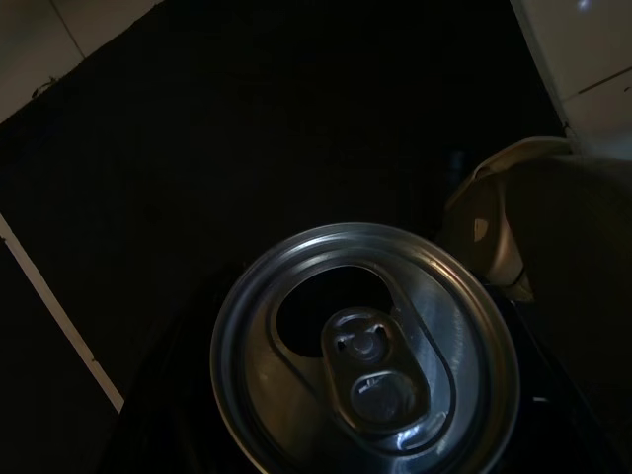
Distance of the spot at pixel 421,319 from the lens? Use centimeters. 7.3cm
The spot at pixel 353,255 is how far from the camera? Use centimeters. 8.3cm
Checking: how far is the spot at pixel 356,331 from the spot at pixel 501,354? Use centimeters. 2.6cm
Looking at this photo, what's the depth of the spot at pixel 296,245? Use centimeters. 8.5cm
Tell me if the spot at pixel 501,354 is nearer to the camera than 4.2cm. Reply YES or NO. NO
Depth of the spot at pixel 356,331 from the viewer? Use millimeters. 72mm
